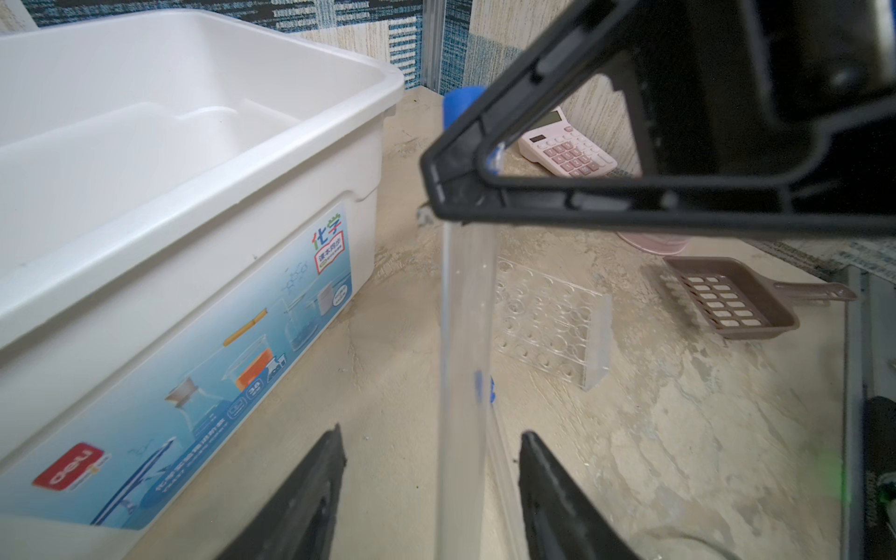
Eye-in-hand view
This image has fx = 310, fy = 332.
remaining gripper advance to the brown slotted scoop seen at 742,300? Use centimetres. Looks like 21.9 centimetres.
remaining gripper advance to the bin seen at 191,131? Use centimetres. Looks like 25.7 centimetres.
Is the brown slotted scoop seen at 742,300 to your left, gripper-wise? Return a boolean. False
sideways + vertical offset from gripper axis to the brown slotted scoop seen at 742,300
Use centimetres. Move the gripper 33.6 centimetres to the right and 8.8 centimetres down.
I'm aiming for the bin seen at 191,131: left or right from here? Looks like left.
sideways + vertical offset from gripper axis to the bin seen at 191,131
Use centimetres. In the gripper's frame, pointing the fingers straight at the bin seen at 191,131 calls for a shift of 21.8 centimetres to the left and 6.5 centimetres up.
